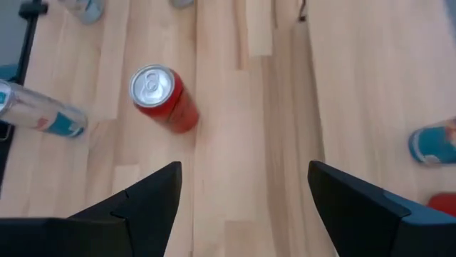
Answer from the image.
The hand is nearer to either the red can at (160, 96) or the blue can at (432, 139), and that one is the red can.
